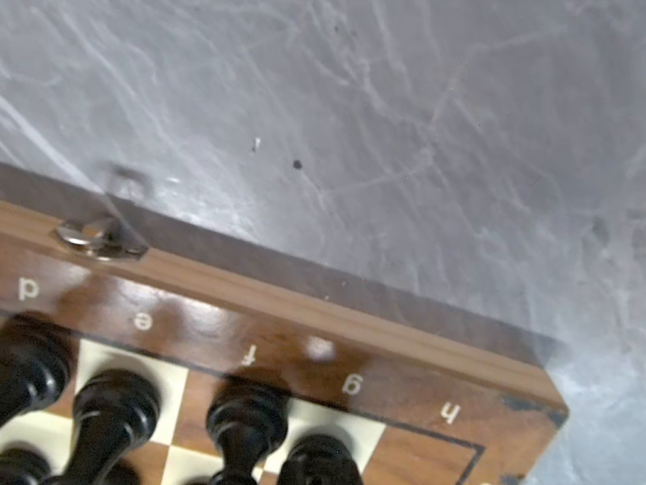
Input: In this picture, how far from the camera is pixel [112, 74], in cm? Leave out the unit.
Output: 8.9
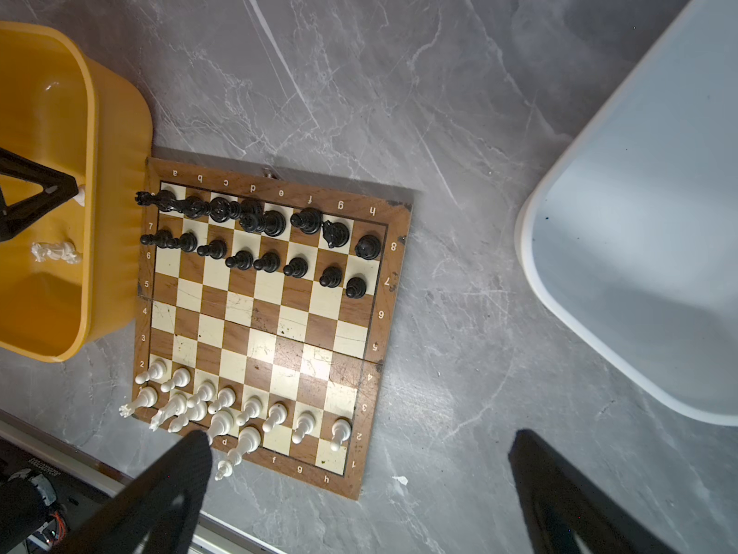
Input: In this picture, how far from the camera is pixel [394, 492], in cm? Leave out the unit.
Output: 28.2
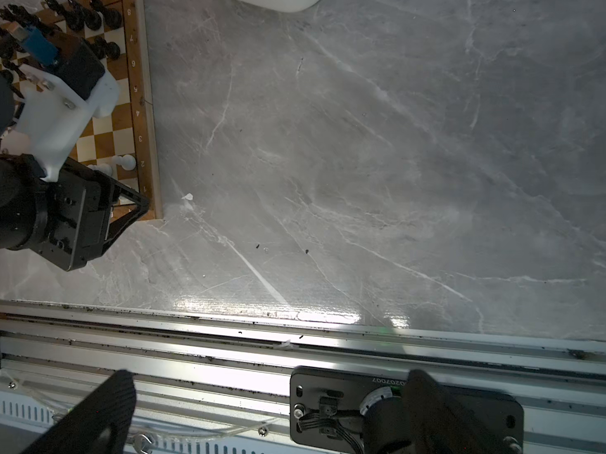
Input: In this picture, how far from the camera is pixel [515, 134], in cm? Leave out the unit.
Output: 25.8
